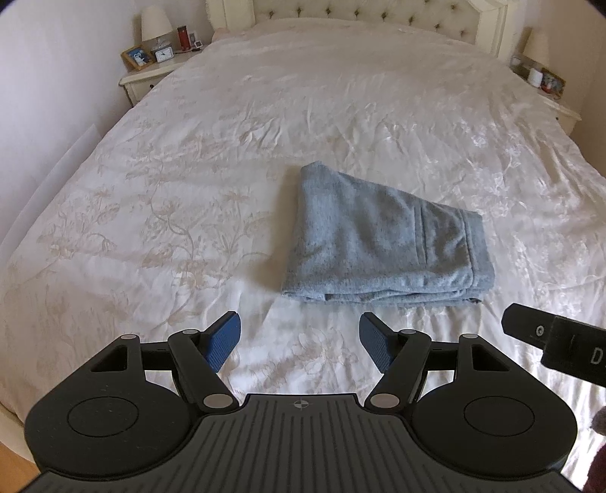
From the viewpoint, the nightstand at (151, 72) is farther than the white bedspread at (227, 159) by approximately 62.1 centimeters.
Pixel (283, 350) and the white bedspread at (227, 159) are 37.8 centimeters apart.
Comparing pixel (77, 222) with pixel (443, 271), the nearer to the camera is pixel (443, 271).
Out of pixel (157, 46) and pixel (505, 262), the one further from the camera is pixel (157, 46).
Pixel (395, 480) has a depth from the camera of 3.7 centimeters.
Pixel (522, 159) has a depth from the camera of 49.5 centimeters.
